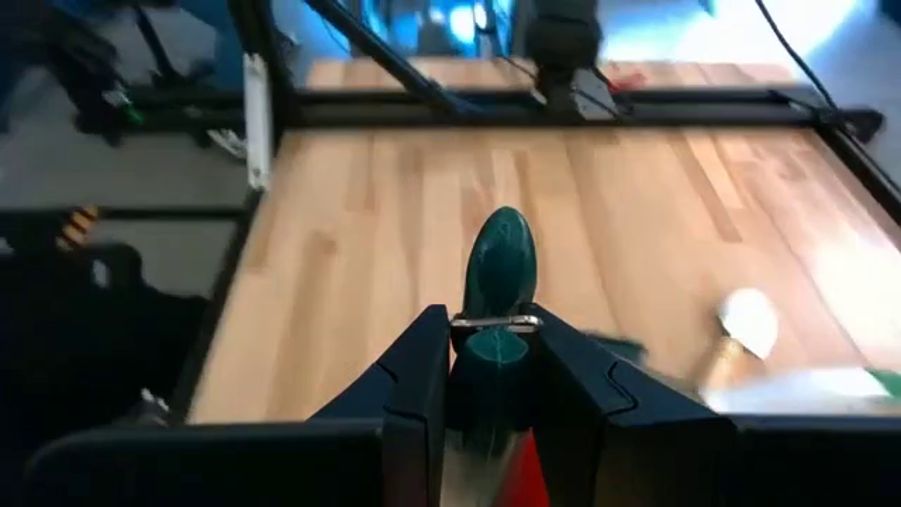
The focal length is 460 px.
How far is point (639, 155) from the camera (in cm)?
58.5
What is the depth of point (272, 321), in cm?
43.0
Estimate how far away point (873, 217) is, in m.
0.517
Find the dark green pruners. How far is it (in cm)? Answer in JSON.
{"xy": [496, 275], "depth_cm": 9.9}
